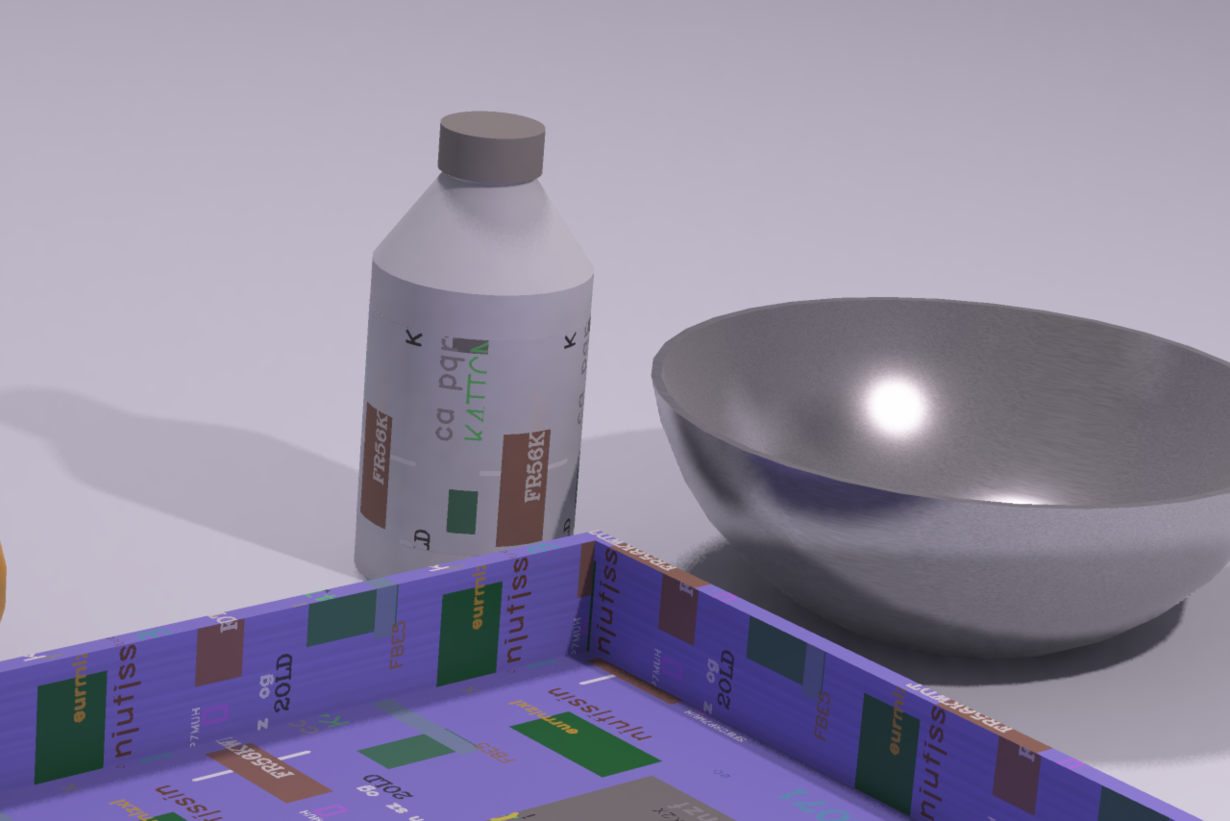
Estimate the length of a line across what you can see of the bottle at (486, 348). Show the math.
Actual size ≈ 6.3 cm
Endpoints: (367, 341), (587, 355)
Size in pixels = √((587 − 367)² + (355 − 341)²) = 220 px
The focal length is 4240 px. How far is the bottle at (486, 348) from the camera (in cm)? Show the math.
Depth = focal length × actual size ÷ size in pixels = 4240 × 6.3 ÷ 220 = 121.4 cm
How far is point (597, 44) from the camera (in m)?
1.87
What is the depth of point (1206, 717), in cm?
117.6
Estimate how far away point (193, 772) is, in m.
1.08
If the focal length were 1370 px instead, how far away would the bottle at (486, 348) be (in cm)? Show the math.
Depth = focal length × actual size ÷ size in pixels = 1370 × 6.3 ÷ 220 = 39.2 cm
